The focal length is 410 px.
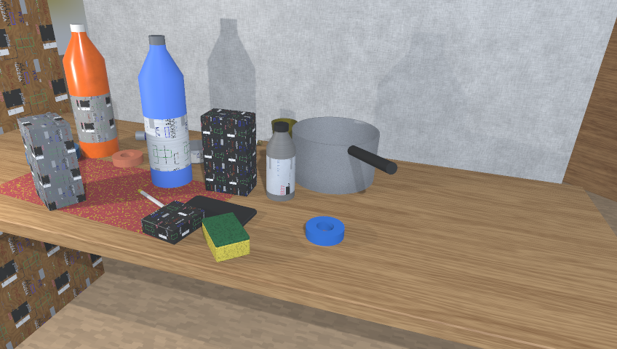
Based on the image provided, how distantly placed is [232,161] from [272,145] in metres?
0.095

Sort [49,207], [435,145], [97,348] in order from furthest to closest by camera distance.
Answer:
[97,348] → [435,145] → [49,207]

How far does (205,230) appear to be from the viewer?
2.322ft

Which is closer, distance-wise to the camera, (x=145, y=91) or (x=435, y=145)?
(x=145, y=91)

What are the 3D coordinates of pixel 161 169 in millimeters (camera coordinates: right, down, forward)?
(-314, -10, 880)

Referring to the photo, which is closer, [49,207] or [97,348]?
[49,207]

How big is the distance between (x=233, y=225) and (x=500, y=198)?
0.593 meters

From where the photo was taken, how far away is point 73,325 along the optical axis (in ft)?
4.576

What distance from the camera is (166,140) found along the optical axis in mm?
853

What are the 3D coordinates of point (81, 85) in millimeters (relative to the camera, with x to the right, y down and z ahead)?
(-523, -205, 951)

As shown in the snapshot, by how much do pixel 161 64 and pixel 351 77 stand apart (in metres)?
0.586

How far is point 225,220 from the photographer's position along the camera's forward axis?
0.720 meters

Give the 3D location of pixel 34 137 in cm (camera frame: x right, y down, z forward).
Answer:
(-48.6, -6.5, 73.3)

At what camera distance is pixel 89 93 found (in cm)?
96.3

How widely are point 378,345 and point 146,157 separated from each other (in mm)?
941

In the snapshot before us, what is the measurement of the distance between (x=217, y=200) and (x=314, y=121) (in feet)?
1.073

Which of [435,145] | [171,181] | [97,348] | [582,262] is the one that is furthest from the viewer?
[97,348]

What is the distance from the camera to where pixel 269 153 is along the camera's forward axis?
82.7cm

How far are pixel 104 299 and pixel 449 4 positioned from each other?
149.4cm

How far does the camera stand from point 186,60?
1.347 metres

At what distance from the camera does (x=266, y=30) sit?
123.1 cm

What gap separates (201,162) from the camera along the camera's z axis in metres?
1.020

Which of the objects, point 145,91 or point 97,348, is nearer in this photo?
point 145,91
